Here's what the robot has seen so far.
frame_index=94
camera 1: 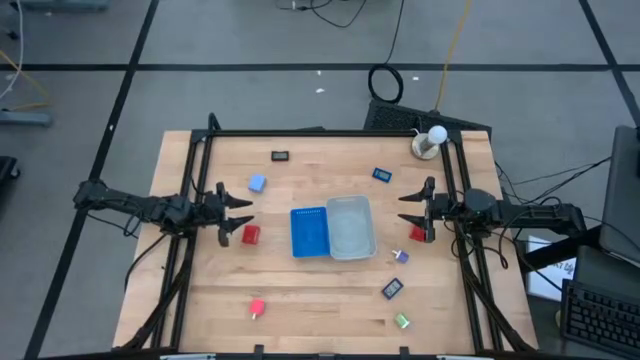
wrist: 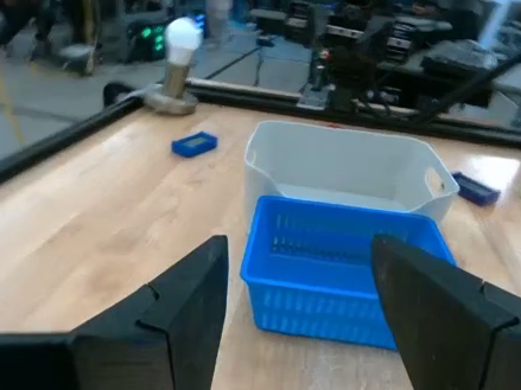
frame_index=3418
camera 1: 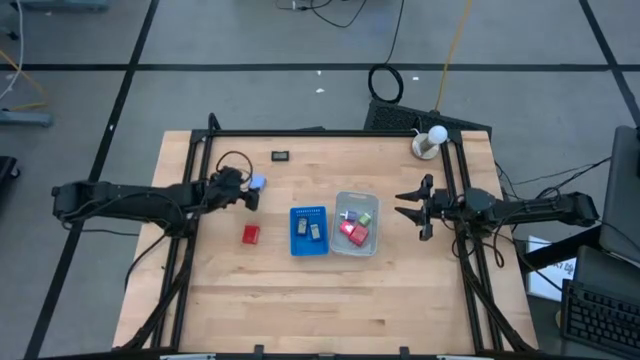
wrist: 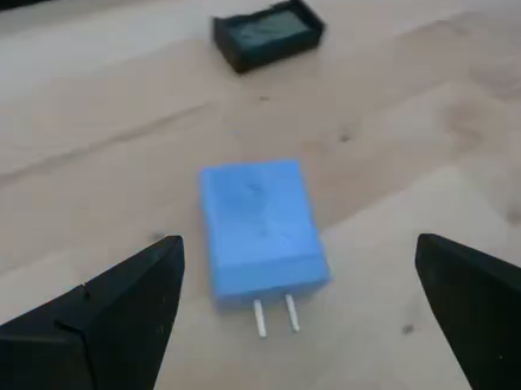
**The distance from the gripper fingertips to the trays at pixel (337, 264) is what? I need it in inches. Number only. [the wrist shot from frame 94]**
9.9

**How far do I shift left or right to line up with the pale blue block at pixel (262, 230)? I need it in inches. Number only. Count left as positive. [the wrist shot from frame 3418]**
0.4

